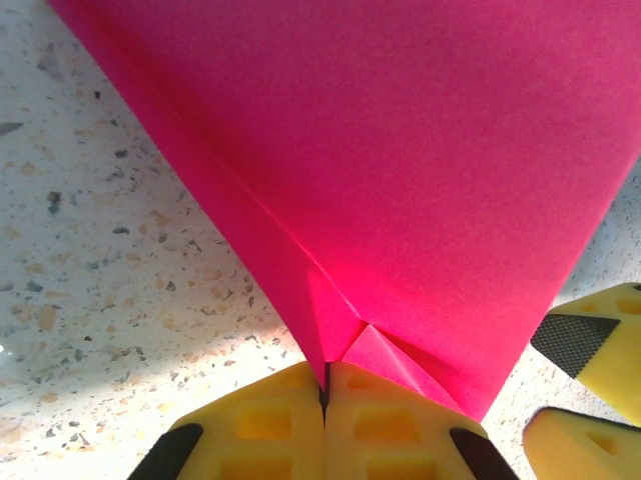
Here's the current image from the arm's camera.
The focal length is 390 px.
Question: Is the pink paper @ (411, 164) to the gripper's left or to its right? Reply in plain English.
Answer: Relative to my fingers, the pink paper @ (411, 164) is on my right.

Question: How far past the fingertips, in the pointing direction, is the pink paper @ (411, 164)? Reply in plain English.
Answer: In the gripper's forward direction, the gap from the tips to the pink paper @ (411, 164) measures 34 mm.

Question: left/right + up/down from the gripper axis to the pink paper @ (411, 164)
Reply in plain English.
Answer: In the tool frame, pointing the fingers straight at the pink paper @ (411, 164) calls for a shift of 22 mm to the right and 44 mm up.

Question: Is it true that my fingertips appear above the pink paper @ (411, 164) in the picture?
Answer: No.

